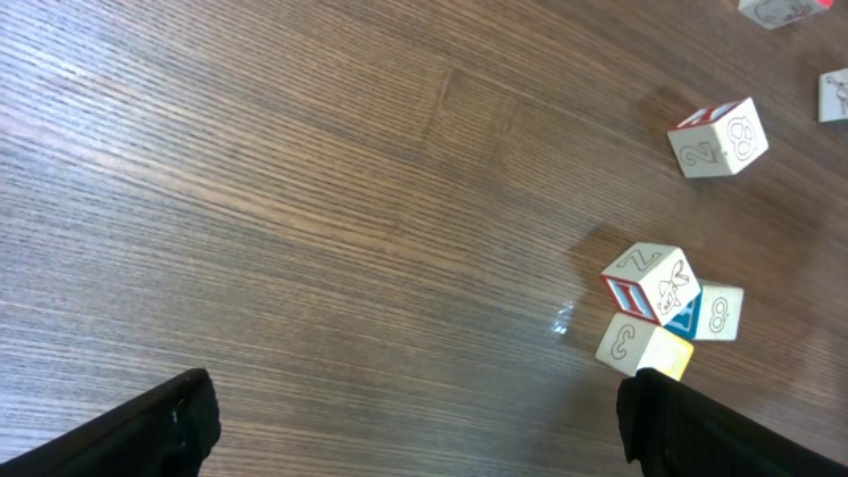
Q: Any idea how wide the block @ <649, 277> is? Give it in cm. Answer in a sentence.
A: The span of the block @ <649, 277> from edge to edge is 4.3cm.
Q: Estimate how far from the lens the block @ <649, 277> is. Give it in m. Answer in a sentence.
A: The camera is separated from the block @ <649, 277> by 0.211m.
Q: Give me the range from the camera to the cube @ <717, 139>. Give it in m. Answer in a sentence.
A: The cube @ <717, 139> sits 0.217m from the camera.
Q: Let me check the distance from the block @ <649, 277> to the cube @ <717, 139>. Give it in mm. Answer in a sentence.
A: The block @ <649, 277> and the cube @ <717, 139> sit about 80mm from each other.
